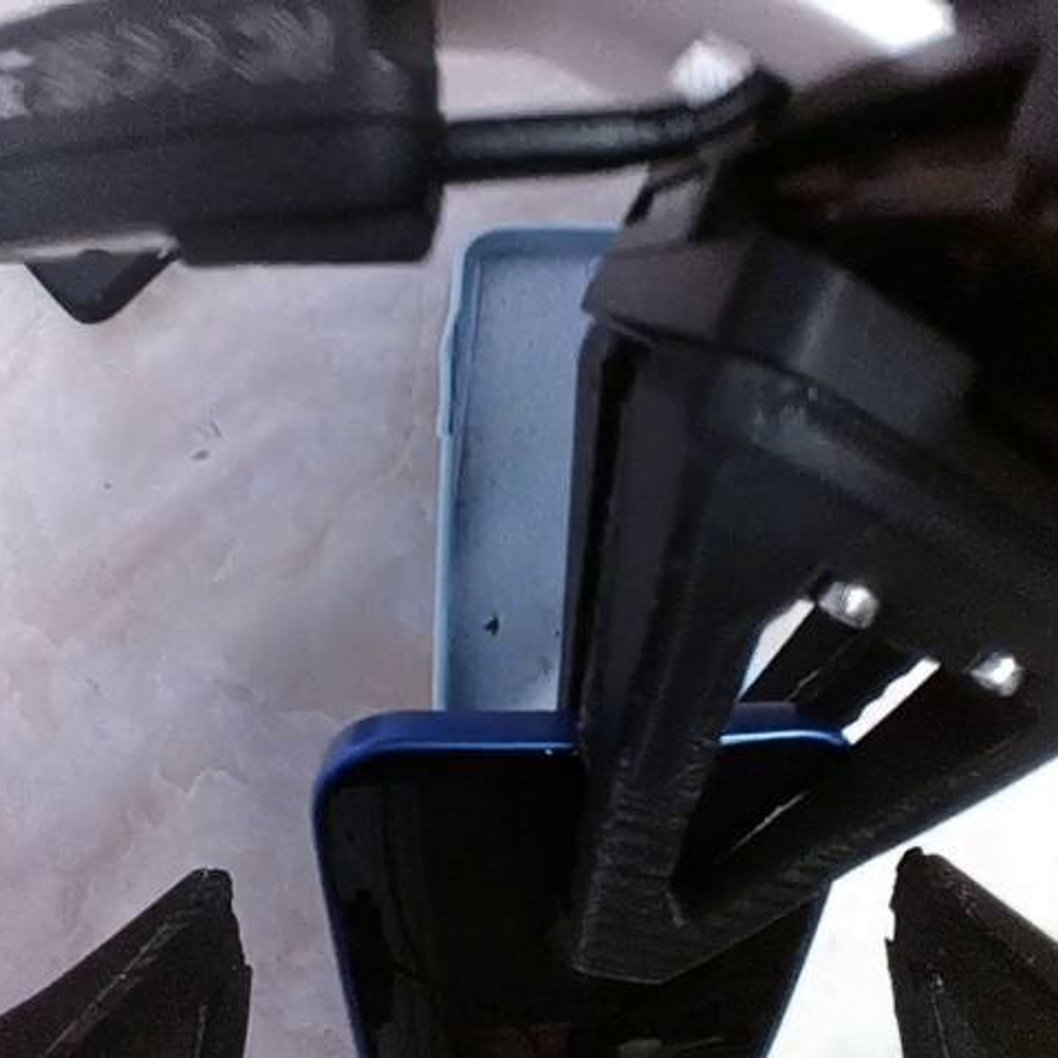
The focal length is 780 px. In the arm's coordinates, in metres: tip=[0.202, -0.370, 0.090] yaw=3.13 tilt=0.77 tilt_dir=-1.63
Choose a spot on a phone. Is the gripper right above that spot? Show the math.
Phone: at (444, 810)
Spot straight below the gripper: (565, 916)
Error right in the picture ≈ -0.013 m
Error up in the picture ≈ 0.015 m
Picture right, in the arm's axes = (cos(yaw), sin(yaw)) = (cos(3.13), sin(3.13)) = (-1.000, 0.012)
Picture up, in the arm's axes = (-sin(yaw), cos(yaw)) = (-0.012, -1.000)
Move = error right · picture right + error up · picture up = -0.013 · (-1.000, 0.012) + 0.015 · (-0.012, -1.000) = (0.013, -0.015) m
Goal = tip + move = (0.202, -0.370) + (0.013, -0.015) = (0.215, -0.385) m
Length of the move = √(0.013² + (-0.015)²) = 0.01985 m
Lined up (within 0.02 m)? 0.01985 < 0.02, so yes
